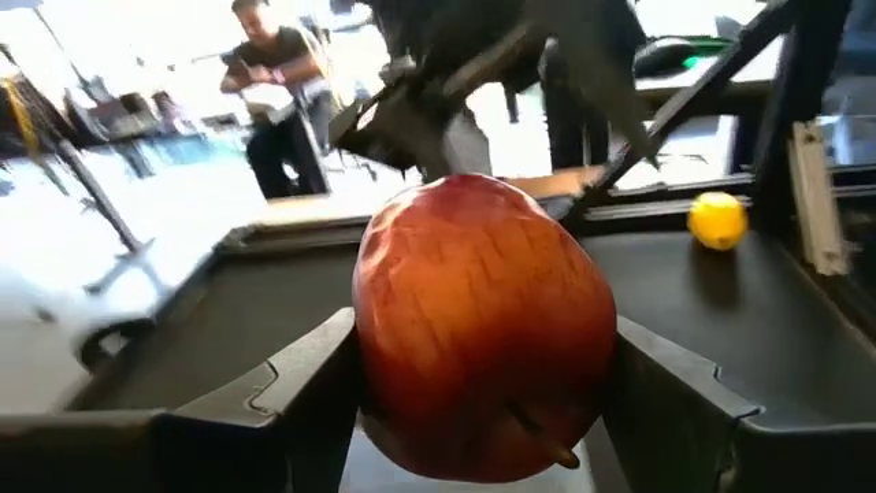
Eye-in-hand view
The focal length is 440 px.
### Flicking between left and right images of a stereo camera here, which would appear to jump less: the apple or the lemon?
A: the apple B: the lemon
B

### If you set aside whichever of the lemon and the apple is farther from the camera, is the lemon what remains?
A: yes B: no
B

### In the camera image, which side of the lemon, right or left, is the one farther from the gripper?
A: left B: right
B

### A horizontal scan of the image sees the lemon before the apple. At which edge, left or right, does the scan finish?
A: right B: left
B

